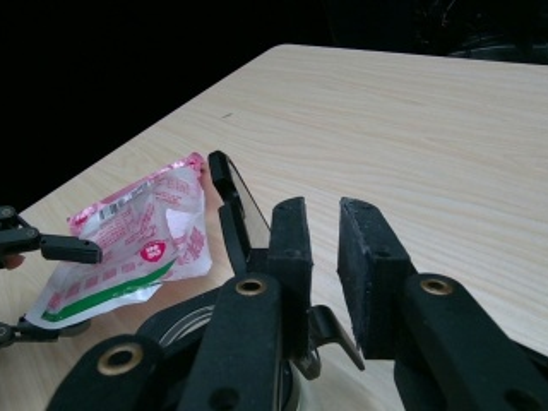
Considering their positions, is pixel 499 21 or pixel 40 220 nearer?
pixel 40 220

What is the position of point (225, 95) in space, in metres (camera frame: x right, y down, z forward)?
(-0.074, -0.170, 0.575)

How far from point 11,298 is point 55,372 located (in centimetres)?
12.3

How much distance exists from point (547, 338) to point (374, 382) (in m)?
0.103

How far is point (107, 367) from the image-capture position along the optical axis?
56mm

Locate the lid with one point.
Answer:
(232, 206)

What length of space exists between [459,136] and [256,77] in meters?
0.341

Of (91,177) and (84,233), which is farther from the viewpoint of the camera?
(91,177)

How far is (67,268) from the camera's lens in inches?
11.94

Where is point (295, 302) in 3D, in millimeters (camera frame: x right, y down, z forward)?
(5, 20, 77)

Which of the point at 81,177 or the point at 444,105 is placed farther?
the point at 81,177

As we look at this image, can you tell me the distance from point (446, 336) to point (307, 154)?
13.97 inches

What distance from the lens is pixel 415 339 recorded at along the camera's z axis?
0.063 metres

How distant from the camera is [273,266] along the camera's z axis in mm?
76

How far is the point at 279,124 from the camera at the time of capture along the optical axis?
0.467 m

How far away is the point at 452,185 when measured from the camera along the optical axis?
0.312 metres

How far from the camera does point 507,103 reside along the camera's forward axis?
1.220 feet

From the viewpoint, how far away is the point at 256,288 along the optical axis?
2.88 inches
